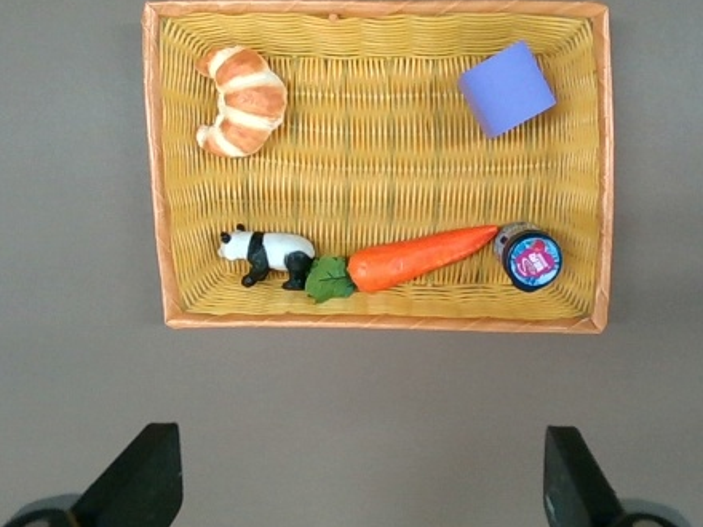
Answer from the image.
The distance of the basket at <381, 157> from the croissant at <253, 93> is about 131 mm.
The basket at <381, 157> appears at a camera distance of 589 mm.
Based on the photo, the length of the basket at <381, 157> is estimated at 398 mm.
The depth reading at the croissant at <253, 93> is 537 mm.
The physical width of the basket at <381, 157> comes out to 278 mm.
